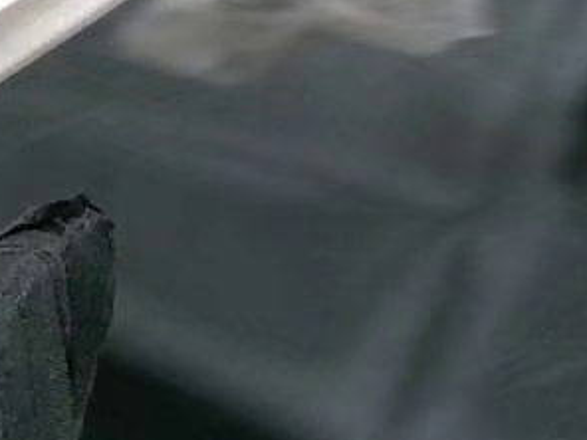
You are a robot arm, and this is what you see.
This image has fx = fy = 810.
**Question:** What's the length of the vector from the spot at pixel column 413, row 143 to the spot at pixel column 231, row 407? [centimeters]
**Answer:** 9.1 cm

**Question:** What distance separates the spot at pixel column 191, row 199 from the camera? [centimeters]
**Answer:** 19.6 cm

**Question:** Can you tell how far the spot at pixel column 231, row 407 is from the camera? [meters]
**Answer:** 0.152 m

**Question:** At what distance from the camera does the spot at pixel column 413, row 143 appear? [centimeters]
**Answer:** 21.1 cm

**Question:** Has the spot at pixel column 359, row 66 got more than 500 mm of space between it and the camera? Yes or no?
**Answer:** no

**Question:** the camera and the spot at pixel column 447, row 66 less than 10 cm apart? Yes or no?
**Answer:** no

